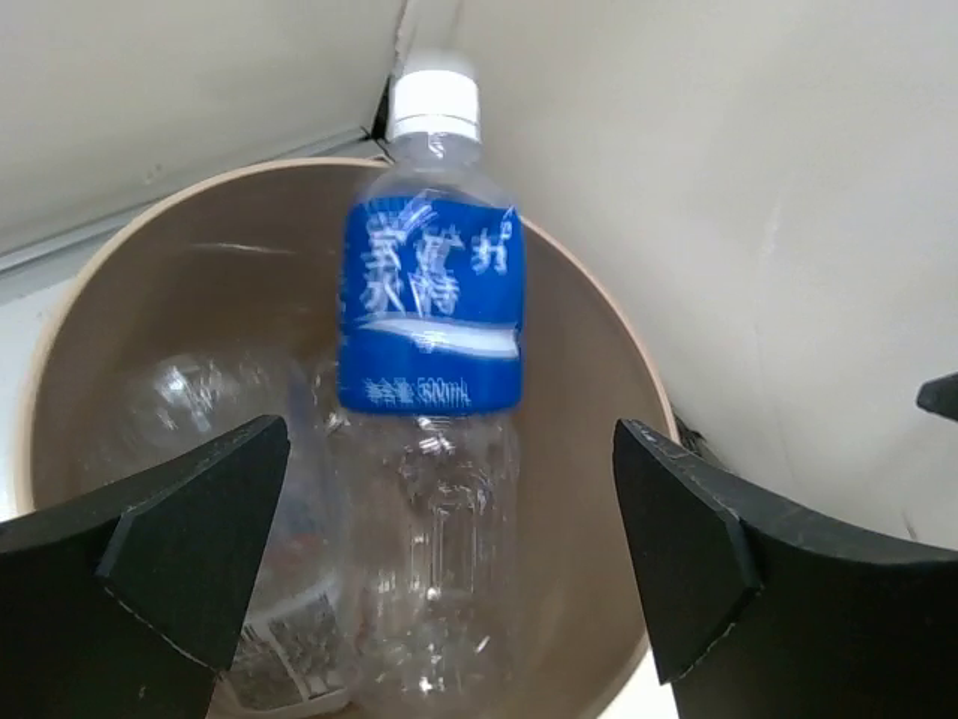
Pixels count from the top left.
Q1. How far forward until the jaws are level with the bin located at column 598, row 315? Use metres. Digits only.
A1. 0.083

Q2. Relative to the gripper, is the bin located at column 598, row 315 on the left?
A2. No

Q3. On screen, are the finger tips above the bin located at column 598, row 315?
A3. No

